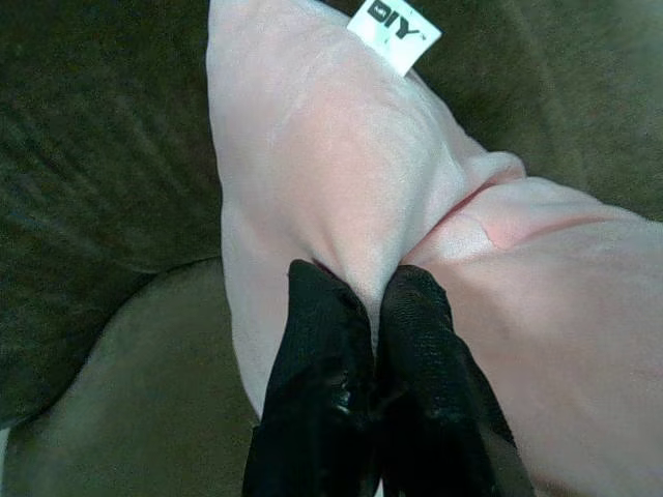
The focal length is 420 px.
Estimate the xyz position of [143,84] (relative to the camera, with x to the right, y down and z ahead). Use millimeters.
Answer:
(-155, -132, 345)

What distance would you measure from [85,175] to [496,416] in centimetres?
45.0

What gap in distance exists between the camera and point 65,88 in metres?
0.359

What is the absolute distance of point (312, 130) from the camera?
0.333 feet

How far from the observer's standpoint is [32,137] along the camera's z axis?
0.388m

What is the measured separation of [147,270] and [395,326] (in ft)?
1.738

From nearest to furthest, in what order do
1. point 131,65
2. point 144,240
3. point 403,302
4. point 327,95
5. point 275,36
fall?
1. point 403,302
2. point 327,95
3. point 275,36
4. point 131,65
5. point 144,240

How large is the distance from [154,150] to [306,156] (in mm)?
332

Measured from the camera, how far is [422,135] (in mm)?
99

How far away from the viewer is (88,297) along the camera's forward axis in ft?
1.779

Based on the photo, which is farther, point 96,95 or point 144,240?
point 144,240

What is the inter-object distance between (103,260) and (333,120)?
49.1 centimetres

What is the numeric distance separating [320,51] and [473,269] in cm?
7.7

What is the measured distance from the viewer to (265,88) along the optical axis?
0.129 metres

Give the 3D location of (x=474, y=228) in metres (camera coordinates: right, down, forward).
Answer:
(0.042, -0.005, 0.123)

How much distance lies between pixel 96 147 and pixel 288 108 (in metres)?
0.348

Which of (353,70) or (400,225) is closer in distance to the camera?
(400,225)

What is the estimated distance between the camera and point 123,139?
381 millimetres

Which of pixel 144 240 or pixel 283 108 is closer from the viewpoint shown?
pixel 283 108

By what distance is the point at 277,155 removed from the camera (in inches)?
4.44

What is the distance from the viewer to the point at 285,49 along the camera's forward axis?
0.133m

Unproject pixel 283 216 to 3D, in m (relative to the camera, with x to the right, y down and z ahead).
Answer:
(-0.012, -0.007, 0.107)

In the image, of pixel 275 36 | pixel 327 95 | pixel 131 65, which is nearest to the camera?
pixel 327 95
